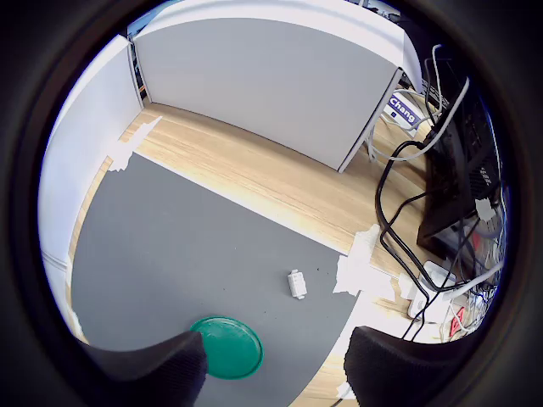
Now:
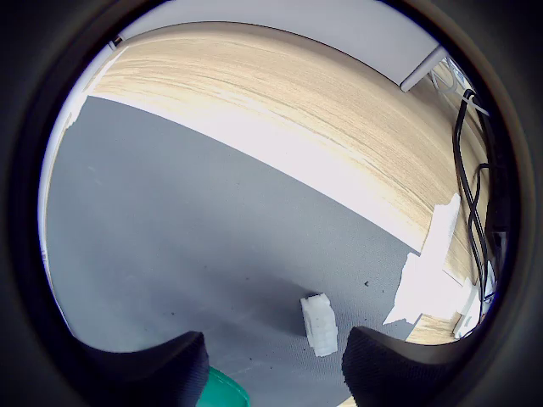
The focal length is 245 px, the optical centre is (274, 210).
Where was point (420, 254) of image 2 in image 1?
[347, 256]
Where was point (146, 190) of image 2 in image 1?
[212, 228]
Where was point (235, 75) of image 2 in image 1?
[252, 175]
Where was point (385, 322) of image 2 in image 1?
[334, 291]
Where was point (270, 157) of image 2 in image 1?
[271, 216]
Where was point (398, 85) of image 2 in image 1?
[336, 169]
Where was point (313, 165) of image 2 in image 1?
[289, 219]
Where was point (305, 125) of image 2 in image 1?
[285, 202]
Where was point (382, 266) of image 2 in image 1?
[325, 261]
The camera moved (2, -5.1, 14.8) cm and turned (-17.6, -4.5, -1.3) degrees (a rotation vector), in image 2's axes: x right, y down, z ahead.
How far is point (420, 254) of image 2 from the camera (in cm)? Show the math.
In image 1: (347, 256)
Lens distortion: too large to triangulate
Estimated depth ≈ 10.9 cm
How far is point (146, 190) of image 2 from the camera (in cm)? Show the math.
In image 1: (212, 228)
Lens distortion: too large to triangulate
Estimated depth ≈ 10.9 cm
